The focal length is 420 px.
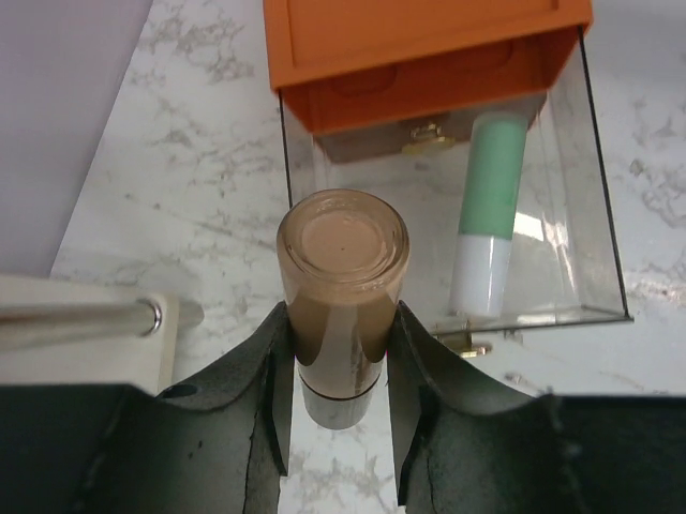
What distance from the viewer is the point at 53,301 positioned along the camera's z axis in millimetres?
345

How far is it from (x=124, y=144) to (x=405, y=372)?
418 mm

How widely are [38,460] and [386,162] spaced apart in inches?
13.77

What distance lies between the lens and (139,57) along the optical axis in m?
0.42

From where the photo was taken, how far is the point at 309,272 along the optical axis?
95 mm

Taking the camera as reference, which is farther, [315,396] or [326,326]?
[315,396]

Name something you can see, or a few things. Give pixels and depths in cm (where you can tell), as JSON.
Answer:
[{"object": "tan tube", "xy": [343, 278], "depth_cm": 9.5}, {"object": "clear drawer", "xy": [600, 257]}, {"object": "mint-green tube", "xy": [491, 203], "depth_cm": 23.6}, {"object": "orange box", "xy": [418, 43], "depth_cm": 21.2}]

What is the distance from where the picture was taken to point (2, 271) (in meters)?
0.39

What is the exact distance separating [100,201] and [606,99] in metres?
0.47

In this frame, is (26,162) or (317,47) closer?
(317,47)

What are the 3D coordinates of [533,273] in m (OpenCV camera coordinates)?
(0.145, 0.012, 0.331)

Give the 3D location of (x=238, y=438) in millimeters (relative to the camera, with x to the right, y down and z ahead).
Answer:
(-18, 29, 67)

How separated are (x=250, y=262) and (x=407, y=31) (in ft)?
0.78

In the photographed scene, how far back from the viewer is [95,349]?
332 millimetres

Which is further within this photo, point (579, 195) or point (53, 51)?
point (53, 51)

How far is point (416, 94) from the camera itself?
277 mm

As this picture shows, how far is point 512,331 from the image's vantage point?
329 mm

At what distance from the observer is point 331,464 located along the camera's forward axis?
13.80 inches
